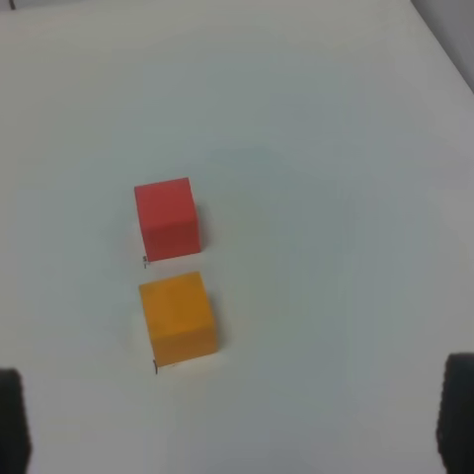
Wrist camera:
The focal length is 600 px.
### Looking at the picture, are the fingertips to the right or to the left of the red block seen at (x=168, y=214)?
Right.

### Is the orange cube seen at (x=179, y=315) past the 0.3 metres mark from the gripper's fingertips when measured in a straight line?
No.

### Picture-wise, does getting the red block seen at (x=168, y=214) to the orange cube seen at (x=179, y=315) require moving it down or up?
Down.

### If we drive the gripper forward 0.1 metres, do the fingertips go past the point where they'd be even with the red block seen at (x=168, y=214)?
No.

